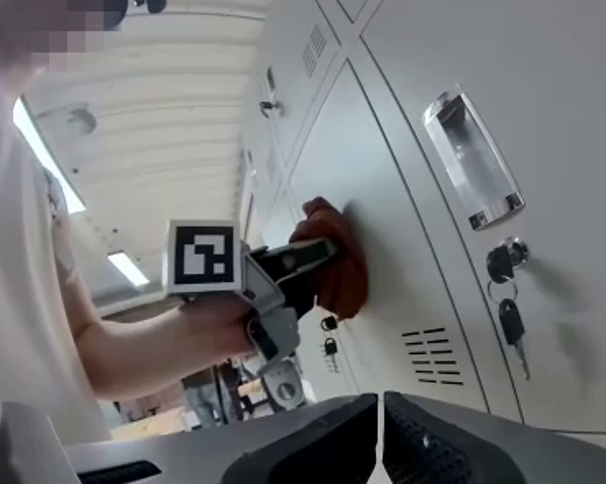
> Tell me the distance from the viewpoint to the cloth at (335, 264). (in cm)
29.7
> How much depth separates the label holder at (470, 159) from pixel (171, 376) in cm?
7.6
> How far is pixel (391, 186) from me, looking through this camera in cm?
23.1
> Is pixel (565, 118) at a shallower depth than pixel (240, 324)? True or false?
True
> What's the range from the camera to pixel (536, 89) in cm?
9.6
